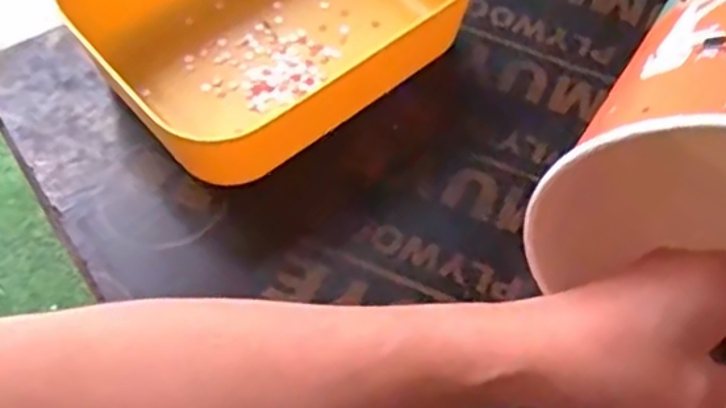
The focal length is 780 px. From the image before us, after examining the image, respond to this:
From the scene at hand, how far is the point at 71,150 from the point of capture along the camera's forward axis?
0.411 m

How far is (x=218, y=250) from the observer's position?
1.277 ft

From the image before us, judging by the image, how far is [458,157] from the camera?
410 mm

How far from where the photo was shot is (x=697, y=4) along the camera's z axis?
12.13 inches

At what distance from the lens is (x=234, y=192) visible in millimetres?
399

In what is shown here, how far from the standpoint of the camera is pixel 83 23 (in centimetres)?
42.5

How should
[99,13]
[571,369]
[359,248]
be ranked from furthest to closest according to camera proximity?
[99,13] → [359,248] → [571,369]

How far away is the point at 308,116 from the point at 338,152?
40 millimetres

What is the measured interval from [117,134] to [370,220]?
0.138m

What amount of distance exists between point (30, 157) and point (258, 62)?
0.126m

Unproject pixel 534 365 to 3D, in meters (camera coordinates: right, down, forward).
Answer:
(0.064, 0.059, 0.282)

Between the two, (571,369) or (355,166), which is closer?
(571,369)

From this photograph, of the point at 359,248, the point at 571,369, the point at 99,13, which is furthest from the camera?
the point at 99,13

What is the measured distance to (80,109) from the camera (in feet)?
1.396

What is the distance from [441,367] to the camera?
0.285m

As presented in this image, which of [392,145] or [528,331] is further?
[392,145]

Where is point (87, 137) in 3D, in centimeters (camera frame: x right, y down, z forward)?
(-14.0, -3.4, 41.5)

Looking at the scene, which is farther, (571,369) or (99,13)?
(99,13)

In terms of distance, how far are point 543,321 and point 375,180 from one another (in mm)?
140

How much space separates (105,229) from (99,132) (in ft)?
0.183

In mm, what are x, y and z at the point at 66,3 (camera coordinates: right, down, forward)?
(-147, -100, 409)

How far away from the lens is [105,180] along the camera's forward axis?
404mm

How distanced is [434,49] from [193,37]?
0.482 ft
